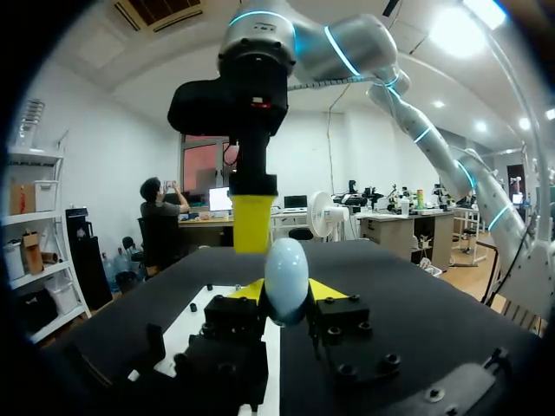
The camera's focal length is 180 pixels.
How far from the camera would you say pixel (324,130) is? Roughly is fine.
2.7 m

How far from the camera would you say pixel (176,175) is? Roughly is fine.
2.9 m

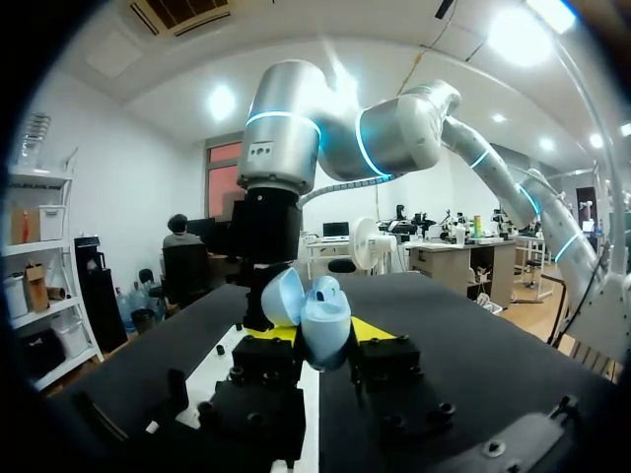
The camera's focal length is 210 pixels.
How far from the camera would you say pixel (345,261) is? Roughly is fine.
2.1 m

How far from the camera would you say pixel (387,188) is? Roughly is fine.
2.6 m

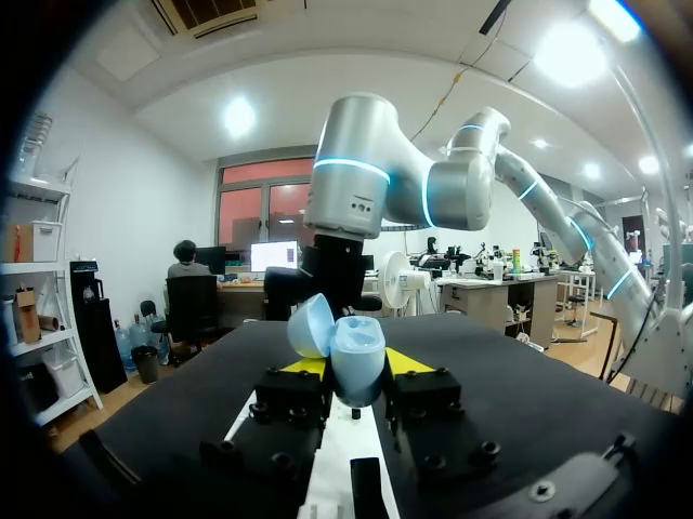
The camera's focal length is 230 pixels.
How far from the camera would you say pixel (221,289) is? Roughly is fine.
1.9 m

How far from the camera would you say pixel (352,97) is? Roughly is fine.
0.2 m

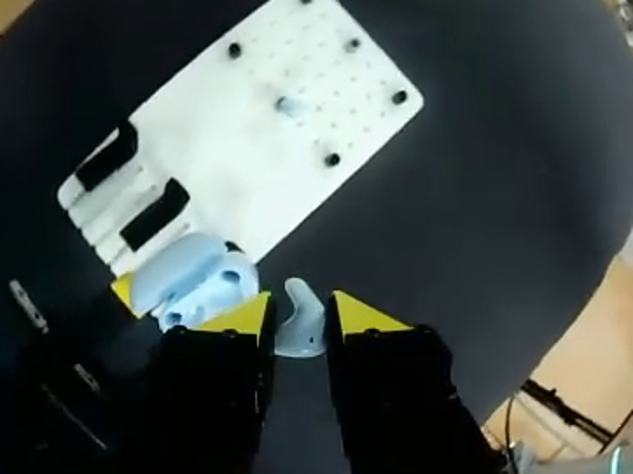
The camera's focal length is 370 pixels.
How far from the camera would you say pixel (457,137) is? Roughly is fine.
0.3 m

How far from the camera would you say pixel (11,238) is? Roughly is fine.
0.3 m

